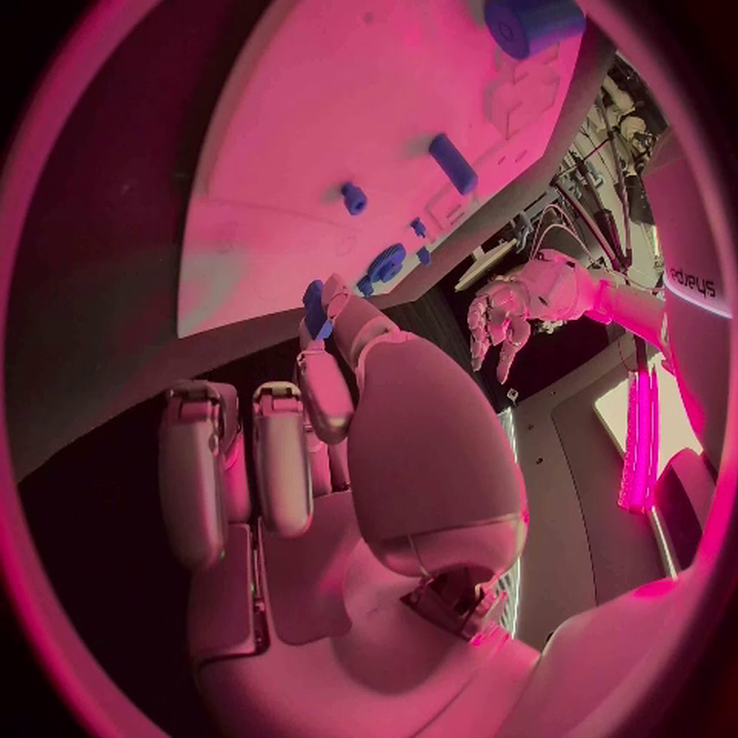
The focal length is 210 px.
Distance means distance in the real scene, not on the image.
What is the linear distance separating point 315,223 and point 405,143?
0.076 m

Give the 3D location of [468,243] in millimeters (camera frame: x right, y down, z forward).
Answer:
(288, -278, 490)

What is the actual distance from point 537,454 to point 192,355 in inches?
84.93

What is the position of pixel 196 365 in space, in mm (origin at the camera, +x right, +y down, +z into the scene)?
(-179, -3, 176)

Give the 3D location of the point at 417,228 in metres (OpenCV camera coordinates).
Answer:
(0.064, -0.135, 0.221)

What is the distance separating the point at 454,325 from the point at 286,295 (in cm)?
227.2

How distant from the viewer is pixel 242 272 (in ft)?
0.415

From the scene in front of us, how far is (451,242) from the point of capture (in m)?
0.392

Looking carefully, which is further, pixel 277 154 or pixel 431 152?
pixel 431 152

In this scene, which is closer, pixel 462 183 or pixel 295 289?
pixel 462 183

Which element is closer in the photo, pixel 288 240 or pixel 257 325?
pixel 288 240

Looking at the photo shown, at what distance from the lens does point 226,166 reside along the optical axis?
5.4 centimetres

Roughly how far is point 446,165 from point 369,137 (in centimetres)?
5.8

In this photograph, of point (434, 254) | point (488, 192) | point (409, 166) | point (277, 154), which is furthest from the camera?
point (434, 254)

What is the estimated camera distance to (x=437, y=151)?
103mm

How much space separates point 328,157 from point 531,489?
189.0 centimetres

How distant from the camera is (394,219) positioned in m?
0.193

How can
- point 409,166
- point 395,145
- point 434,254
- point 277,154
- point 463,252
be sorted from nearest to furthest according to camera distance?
point 277,154 < point 395,145 < point 409,166 < point 434,254 < point 463,252

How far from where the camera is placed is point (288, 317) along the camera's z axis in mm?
246

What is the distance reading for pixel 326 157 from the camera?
8.0 centimetres

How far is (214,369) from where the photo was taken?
0.214 metres

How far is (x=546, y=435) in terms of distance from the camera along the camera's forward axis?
56.45 inches

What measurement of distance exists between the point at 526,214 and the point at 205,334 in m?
1.630
